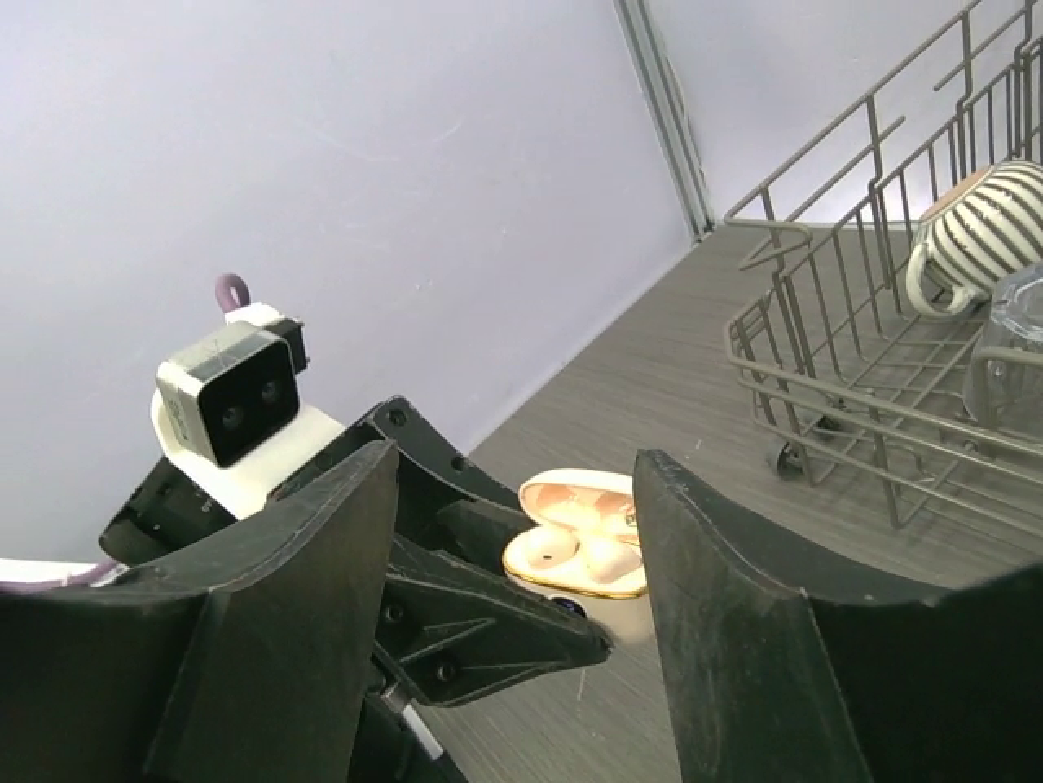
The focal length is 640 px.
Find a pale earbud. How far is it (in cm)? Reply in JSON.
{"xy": [548, 545], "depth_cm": 20.7}
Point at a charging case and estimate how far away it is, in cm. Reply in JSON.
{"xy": [589, 504], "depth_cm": 20.6}
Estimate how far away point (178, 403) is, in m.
0.215
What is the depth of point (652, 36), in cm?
82.5
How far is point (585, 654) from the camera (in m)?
0.198
